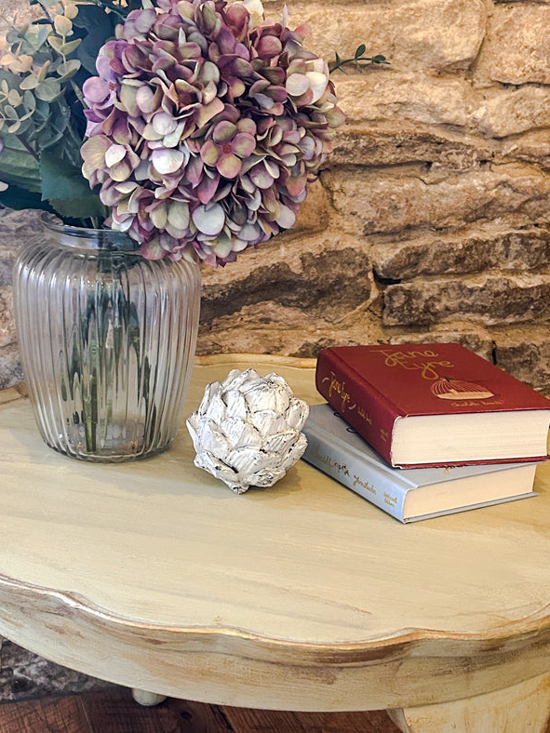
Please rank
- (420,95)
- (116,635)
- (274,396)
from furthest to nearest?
(420,95) > (274,396) > (116,635)

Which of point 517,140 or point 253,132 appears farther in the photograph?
point 517,140

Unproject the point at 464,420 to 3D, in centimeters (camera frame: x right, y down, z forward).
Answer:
(21, 6, 116)

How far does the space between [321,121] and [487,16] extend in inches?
29.7

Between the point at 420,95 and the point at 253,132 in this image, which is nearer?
the point at 253,132

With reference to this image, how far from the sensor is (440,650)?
91 centimetres

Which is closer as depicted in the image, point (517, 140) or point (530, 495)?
point (530, 495)

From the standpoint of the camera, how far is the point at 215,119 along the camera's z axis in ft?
3.27

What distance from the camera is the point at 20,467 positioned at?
47.1 inches

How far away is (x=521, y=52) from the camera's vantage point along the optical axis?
1.74 m

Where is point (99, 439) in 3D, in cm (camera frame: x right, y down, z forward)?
(-21, 9, 122)

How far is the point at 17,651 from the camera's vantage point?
5.54ft

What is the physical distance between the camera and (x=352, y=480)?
3.93ft

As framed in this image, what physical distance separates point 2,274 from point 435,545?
31.6 inches

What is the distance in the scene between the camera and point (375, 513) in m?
1.15

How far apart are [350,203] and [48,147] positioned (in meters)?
0.71

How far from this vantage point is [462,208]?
178 cm

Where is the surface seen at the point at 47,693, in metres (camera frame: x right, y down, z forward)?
(-0.39, 0.56, 1.73)

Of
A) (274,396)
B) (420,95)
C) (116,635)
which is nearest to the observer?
(116,635)

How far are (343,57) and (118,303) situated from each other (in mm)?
684

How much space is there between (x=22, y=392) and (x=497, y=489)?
0.66m

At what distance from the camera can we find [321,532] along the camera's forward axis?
3.59 feet

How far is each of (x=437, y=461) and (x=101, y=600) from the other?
0.42m
